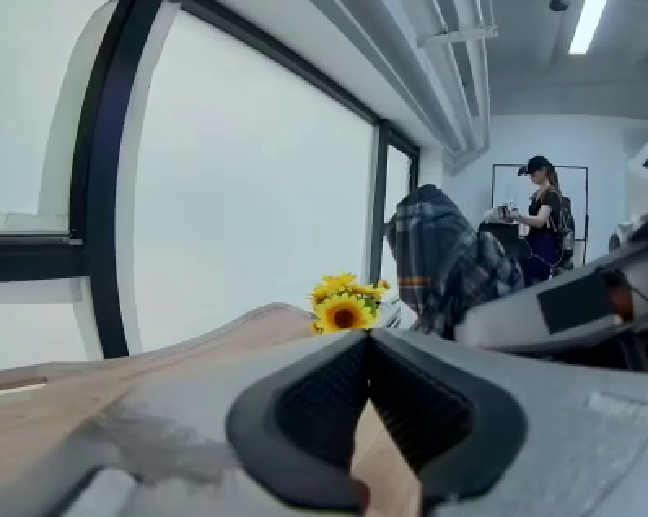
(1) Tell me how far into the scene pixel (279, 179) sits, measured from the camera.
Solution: 1.12 m
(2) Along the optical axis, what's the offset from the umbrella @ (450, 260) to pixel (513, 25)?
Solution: 1.26 m
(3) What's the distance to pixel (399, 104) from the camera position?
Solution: 1.35 m
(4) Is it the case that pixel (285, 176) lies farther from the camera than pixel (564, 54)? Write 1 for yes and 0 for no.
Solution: 0
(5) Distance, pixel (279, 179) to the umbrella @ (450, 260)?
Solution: 1.09 m
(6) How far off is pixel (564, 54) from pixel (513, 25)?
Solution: 0.94 m
